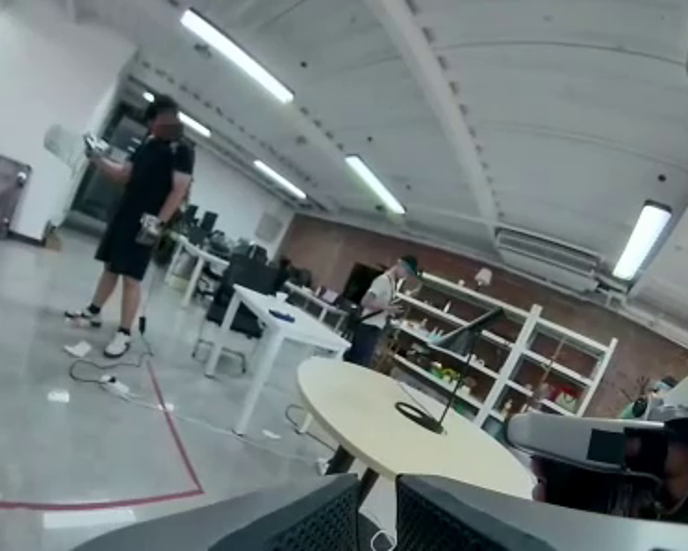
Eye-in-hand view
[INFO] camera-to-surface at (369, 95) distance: 2.60 m
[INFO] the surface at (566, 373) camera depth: 2.38 m
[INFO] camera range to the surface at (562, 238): 2.82 m
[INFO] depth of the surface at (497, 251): 3.63 m
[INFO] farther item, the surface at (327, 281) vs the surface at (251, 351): the surface at (327, 281)
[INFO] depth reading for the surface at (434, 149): 2.89 m
